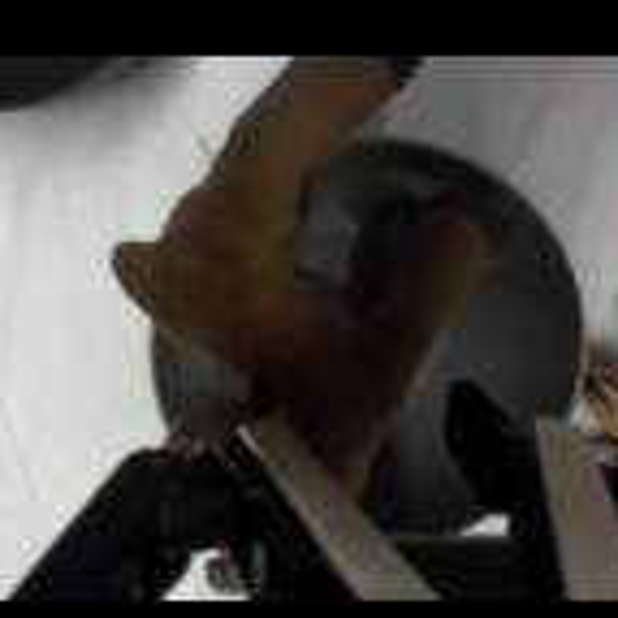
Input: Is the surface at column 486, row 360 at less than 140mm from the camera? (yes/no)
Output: no
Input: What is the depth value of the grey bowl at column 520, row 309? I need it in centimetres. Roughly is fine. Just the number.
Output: 25
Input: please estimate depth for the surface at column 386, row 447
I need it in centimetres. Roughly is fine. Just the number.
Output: 27
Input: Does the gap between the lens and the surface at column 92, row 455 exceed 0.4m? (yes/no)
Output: no
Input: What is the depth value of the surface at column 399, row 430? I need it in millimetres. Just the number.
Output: 270
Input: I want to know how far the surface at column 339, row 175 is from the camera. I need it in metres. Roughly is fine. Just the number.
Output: 0.23
